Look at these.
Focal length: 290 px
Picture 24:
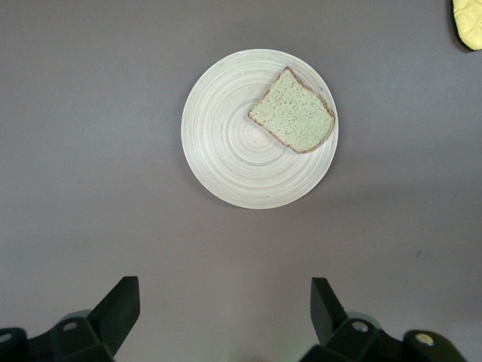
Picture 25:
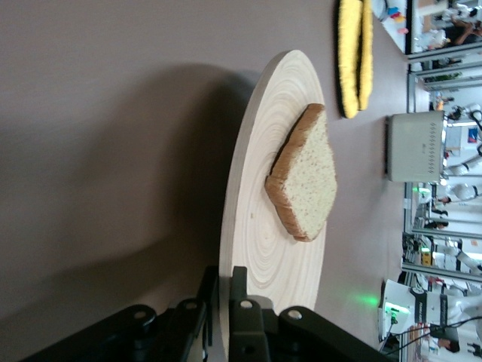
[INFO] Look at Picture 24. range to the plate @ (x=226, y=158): 59.5cm
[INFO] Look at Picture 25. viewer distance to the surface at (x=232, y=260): 14.7cm
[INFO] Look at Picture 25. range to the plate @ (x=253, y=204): 21.0cm
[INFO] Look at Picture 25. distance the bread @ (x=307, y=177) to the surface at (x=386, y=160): 94.1cm
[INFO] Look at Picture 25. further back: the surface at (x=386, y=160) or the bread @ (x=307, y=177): the surface at (x=386, y=160)
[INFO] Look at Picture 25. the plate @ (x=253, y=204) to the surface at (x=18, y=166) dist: 13.7cm
